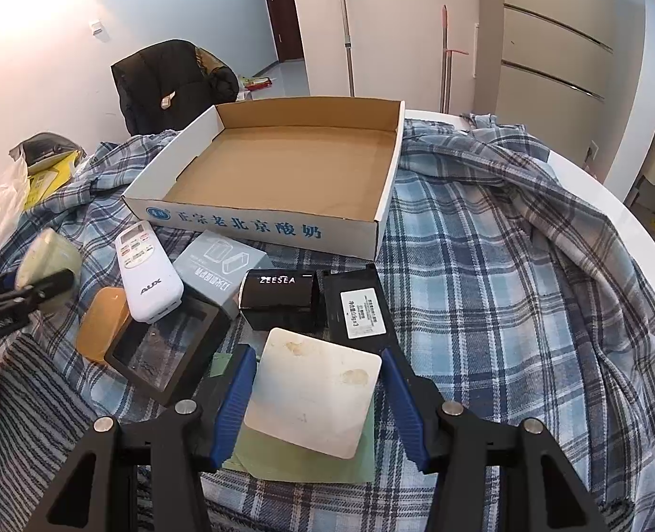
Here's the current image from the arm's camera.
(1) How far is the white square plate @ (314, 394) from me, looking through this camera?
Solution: about 4.0 in
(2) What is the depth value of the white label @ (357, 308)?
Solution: about 6.1 in
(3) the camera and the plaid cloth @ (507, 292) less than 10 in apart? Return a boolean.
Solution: true
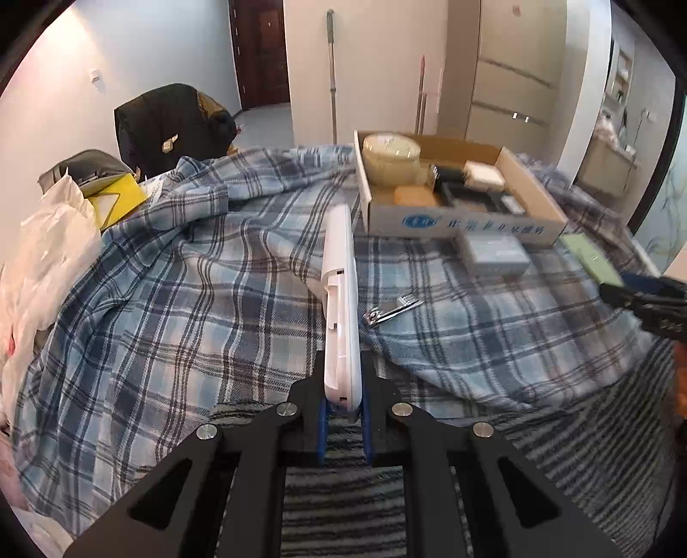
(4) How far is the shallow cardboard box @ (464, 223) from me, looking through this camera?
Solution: about 8.8 in
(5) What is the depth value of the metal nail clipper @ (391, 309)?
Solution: about 7.7 in
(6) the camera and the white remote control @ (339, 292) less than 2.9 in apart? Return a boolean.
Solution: false
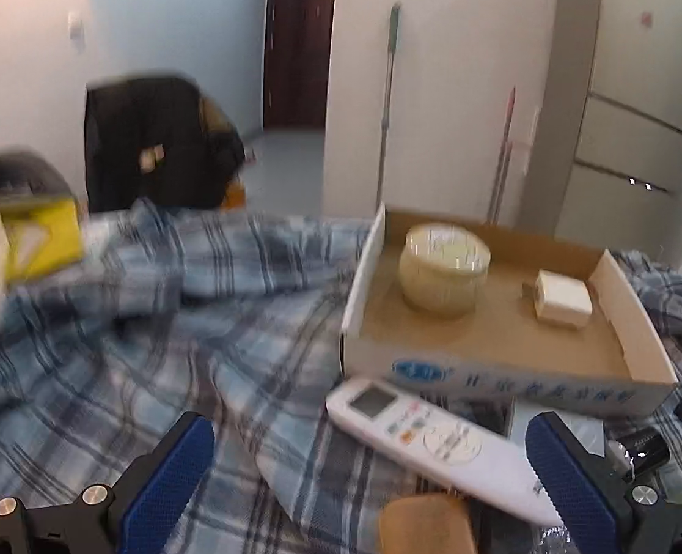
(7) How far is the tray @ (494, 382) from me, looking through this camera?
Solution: about 8.0 in
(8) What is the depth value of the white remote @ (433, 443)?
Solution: about 6.6 in
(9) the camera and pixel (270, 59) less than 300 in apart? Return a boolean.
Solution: true
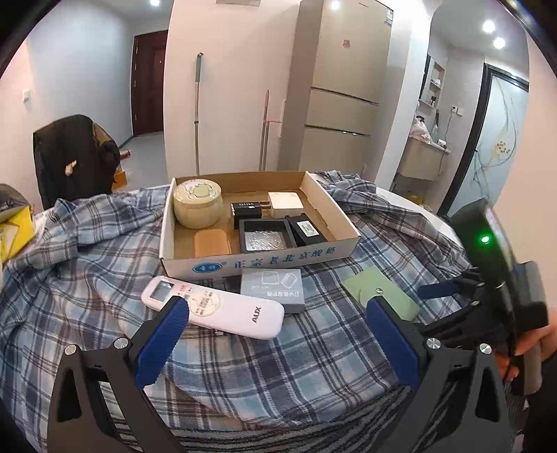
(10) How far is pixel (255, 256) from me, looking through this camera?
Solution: about 8.8 in
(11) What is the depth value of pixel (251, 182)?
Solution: about 14.4 in
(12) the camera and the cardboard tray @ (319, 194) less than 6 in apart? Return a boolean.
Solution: false
